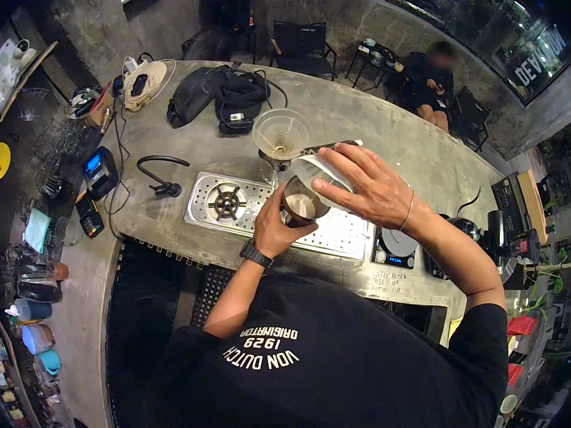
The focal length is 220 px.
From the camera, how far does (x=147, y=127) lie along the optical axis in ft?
2.08

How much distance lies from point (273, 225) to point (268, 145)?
7.80 inches

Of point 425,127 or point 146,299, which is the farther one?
point 146,299

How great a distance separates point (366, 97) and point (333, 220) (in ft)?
1.77

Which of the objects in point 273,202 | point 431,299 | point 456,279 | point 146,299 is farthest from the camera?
point 146,299

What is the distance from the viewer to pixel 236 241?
0.58m

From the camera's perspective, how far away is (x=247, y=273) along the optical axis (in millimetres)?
398

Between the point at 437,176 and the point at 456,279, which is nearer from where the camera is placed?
the point at 456,279

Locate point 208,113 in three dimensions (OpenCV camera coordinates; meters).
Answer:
(-0.259, -0.345, 0.662)

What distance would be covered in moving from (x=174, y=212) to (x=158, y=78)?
617 millimetres

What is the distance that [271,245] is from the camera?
16.33 inches

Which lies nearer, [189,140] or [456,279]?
[456,279]

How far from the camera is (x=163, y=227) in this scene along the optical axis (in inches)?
22.48

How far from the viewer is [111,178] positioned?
0.54 meters

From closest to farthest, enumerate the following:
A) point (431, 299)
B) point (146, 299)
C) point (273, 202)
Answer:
point (273, 202) → point (431, 299) → point (146, 299)

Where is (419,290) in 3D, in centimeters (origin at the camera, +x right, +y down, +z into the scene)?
(43.7, 24.3, 58.5)

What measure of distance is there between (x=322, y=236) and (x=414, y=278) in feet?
1.13

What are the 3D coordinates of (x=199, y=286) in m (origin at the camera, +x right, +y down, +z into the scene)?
(-0.544, 0.463, 1.271)

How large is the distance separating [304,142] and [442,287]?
0.68 m

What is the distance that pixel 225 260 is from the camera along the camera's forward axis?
568 mm

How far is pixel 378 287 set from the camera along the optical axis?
0.58 meters

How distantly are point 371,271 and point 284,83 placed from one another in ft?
2.35

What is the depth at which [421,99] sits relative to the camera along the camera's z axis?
61.21 inches
